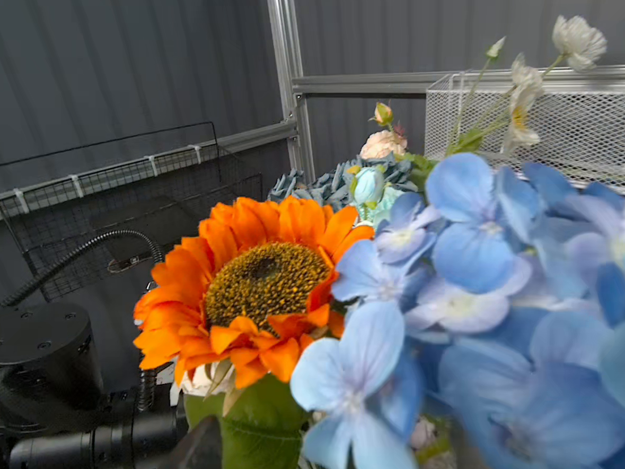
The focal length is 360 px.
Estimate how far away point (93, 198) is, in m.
0.617
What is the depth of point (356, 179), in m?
0.269
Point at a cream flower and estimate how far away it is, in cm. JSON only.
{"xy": [580, 41], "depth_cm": 38.7}
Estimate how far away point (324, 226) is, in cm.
19.1
